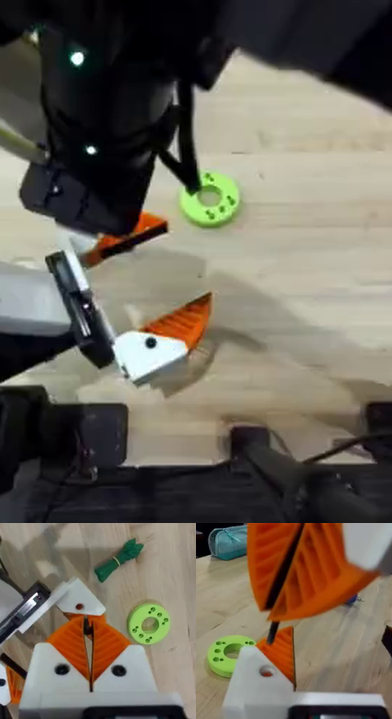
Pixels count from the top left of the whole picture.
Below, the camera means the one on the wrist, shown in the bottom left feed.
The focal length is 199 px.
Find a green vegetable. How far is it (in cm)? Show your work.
Position in the image: (118, 558)
Edges: (97, 577), (139, 543)
Size in the image = √((139 - 97)² + (577 - 543)²) = 54 px
Physical size ≈ 9.8 cm
Distance = focal length × physical size / size in the image = 199 × 9.8 / 54 = 36.1 cm
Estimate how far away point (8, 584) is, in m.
0.201
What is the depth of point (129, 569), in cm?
39.9
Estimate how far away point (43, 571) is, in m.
0.387
